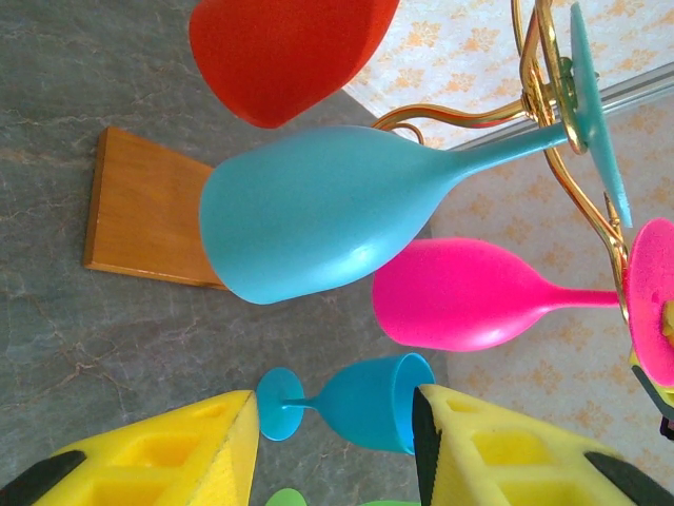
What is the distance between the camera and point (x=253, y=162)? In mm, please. 183 mm
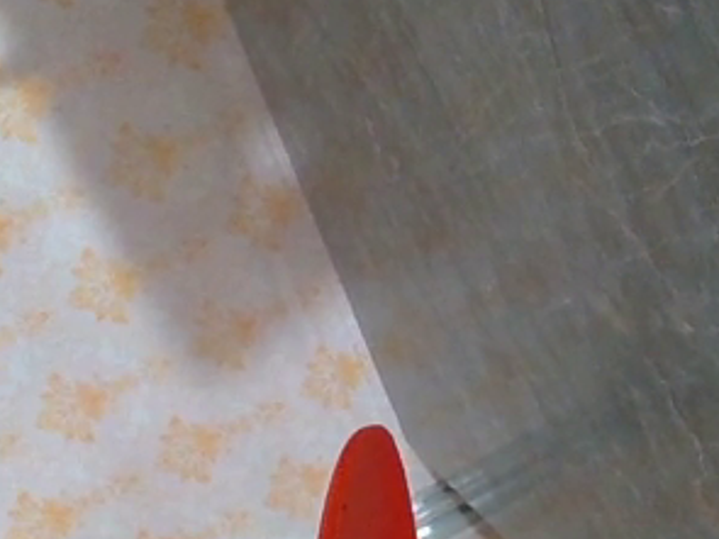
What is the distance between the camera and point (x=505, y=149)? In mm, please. 351 mm
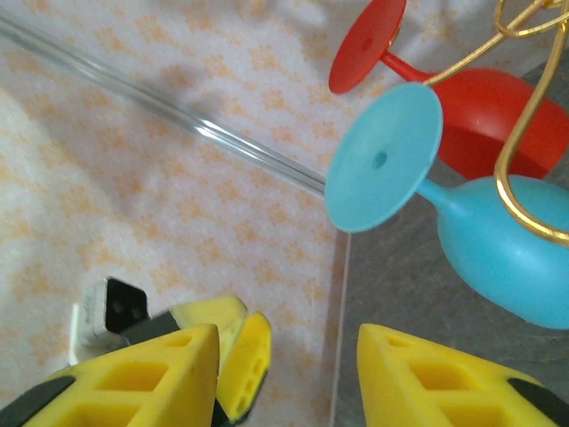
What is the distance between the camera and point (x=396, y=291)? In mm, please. 594 mm
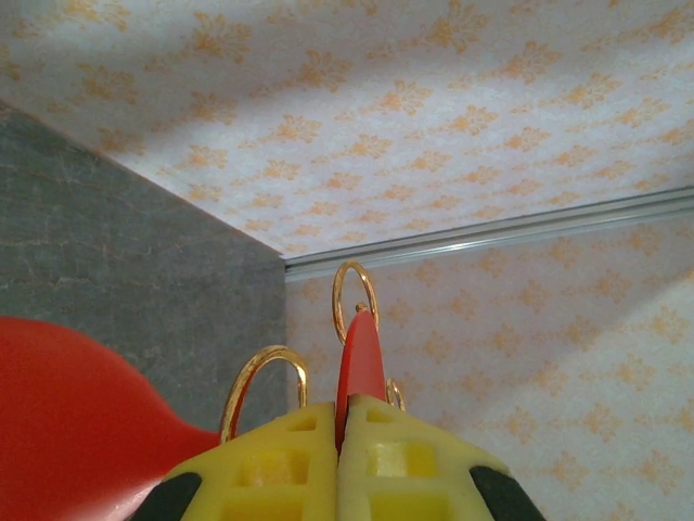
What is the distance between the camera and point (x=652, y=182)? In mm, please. 678 mm
